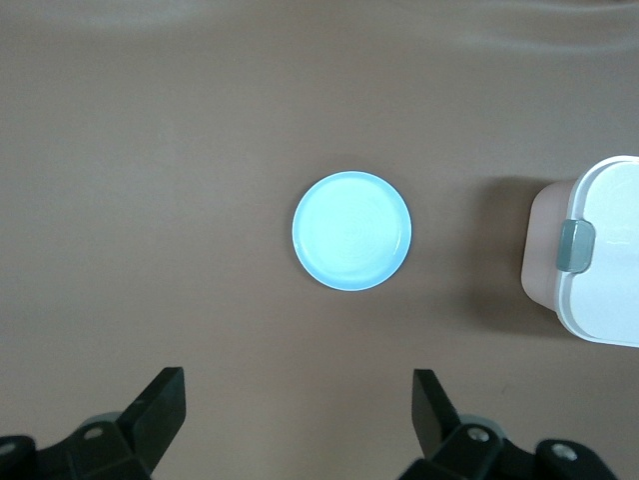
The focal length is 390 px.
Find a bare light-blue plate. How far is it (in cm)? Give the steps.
Pixel: (351, 230)
Opposite edges: (292, 231), (411, 231)
Size in the image = 411 - 292 = 119 px
True size: about 18.9 cm
Depth = focal length * true size / size in the image = 390 * 18.9 / 119 = 61.9 cm
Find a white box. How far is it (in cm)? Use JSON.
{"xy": [604, 290], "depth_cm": 48.4}
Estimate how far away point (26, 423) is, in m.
0.628
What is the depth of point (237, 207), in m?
0.613
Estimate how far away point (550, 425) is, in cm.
66.1
